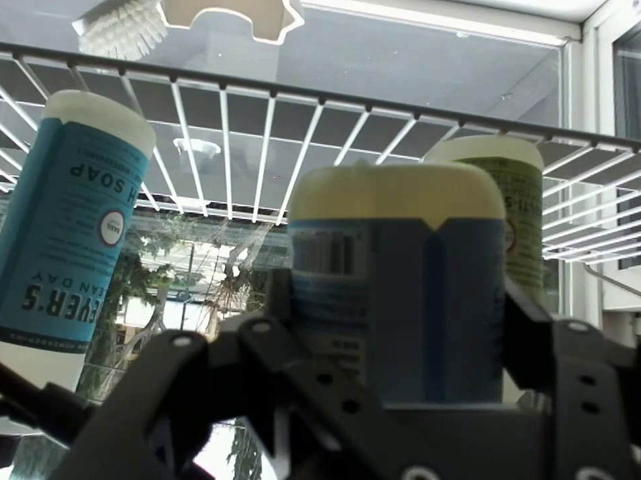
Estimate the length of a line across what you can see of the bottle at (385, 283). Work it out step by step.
True size ≈ 5.8 cm
Opposite edges: (291, 283), (503, 283)
Size in pixels = 503 − 291 = 212 px
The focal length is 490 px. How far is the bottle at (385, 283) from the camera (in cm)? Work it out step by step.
Depth = focal length × true size / size in pixels = 490 × 5.8 / 212 = 13.4 cm
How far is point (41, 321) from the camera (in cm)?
23.7
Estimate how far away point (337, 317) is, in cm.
12.6
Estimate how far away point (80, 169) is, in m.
0.253
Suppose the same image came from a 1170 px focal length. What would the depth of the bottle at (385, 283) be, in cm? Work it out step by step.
Depth = focal length × true size / size in pixels = 1170 × 5.8 / 212 = 32.0 cm
